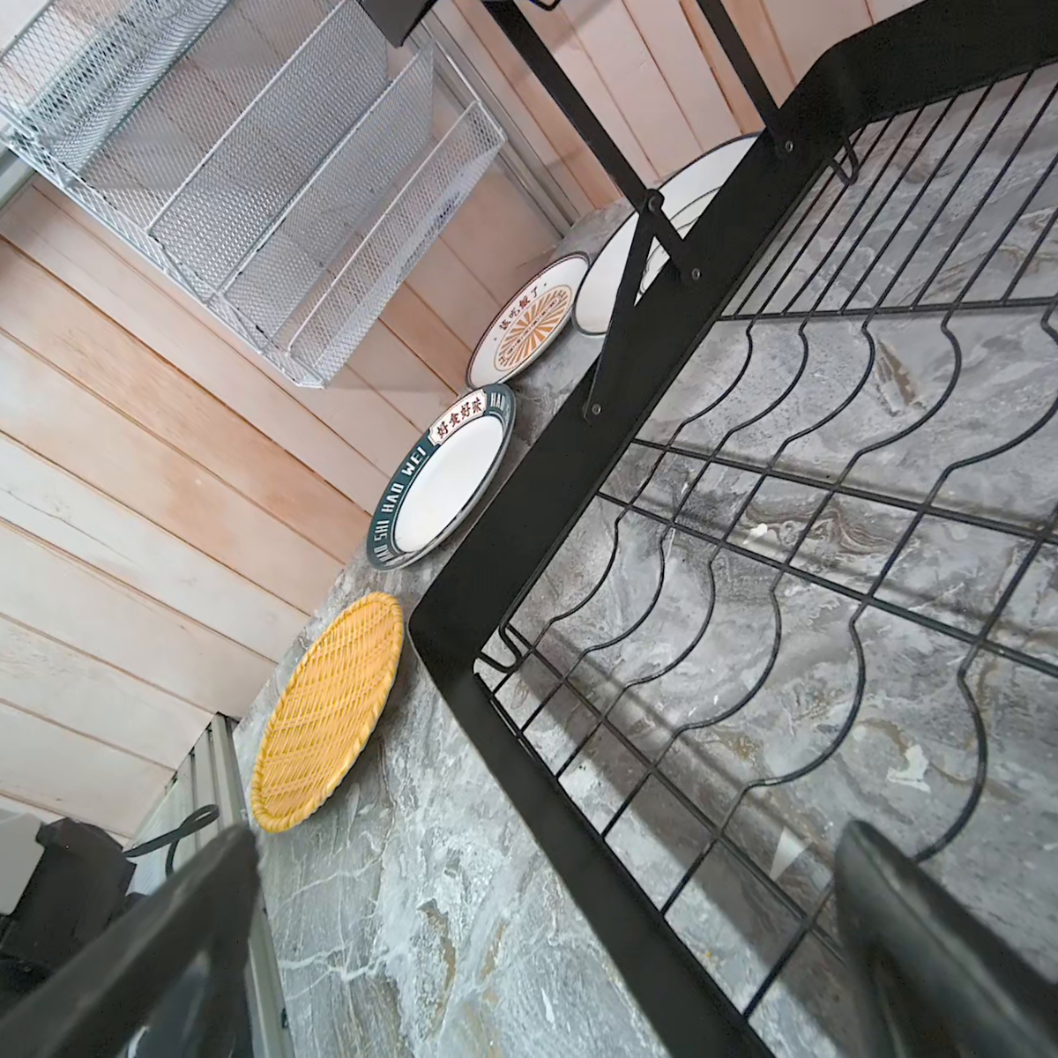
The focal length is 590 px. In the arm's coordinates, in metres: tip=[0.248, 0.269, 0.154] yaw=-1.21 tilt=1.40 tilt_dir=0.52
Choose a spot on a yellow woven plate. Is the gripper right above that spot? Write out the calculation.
Yellow woven plate: pixel (329, 711)
Spot straight below the gripper: (872, 1025)
Offset right in the picture ≈ -0.333 m
Offset up in the picture ≈ 0.231 m
Picture right, in the arm's axes = (cos(yaw), sin(yaw)) = (cos(-1.21), sin(-1.21)) = (0.353, -0.936)
Picture up, in the arm's axes = (-sin(yaw), cos(yaw)) = (0.936, 0.353)
Move = offset right × picture right + offset up × picture up = -0.333 × (0.353, -0.936) + 0.231 × (0.936, 0.353) = (0.099, 0.393) m
New position = tip + move = (0.248, 0.269) + (0.099, 0.393) = (0.347, 0.662) m
Distance to move = √(0.099² + 0.393²) = 0.405 m
Lined up (within 0.02 m)? 0.405 ≥ 0.02, so no
